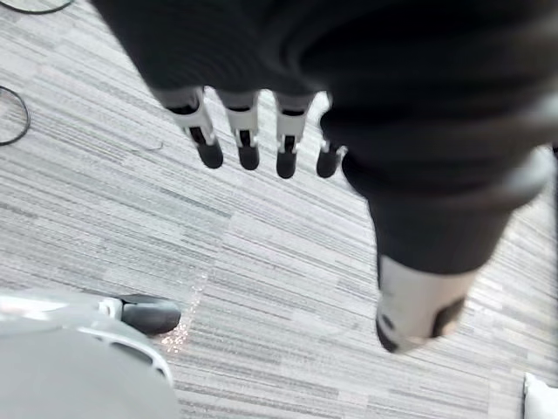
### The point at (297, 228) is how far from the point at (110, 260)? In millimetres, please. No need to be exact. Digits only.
410

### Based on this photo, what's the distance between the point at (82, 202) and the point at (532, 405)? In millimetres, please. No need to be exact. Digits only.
1403

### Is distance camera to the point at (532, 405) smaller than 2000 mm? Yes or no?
yes

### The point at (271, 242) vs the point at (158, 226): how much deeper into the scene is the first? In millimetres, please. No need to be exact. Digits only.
85

